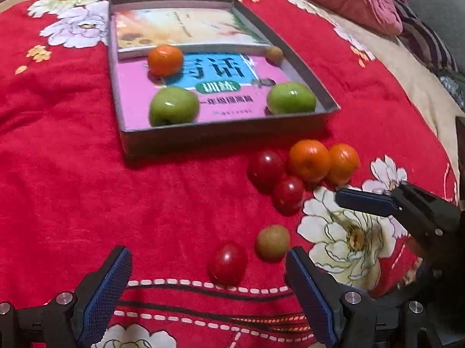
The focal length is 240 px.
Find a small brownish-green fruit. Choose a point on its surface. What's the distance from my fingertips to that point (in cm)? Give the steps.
Where the fingertips would meet: at (210, 247), depth ≈ 13.1 cm
Small brownish-green fruit: at (272, 242), depth ≈ 17.3 cm
Forward = object depth - fingertip depth = 17.3 - 13.1 = 4.2 cm
Right of the fingertips ≈ 4.7 cm
Down from the fingertips ≈ 0.9 cm
Distance = √(forward² + right² + down²) = √(4.2² + 4.7² + 0.9²) = 6.4 cm
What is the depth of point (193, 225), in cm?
17.6
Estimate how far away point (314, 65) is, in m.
0.31
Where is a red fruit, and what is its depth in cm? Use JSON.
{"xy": [227, 263], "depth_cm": 15.4}
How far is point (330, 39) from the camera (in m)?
0.37
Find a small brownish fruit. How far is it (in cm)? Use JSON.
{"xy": [274, 54], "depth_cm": 28.0}
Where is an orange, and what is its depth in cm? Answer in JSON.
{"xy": [164, 60], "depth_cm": 21.5}
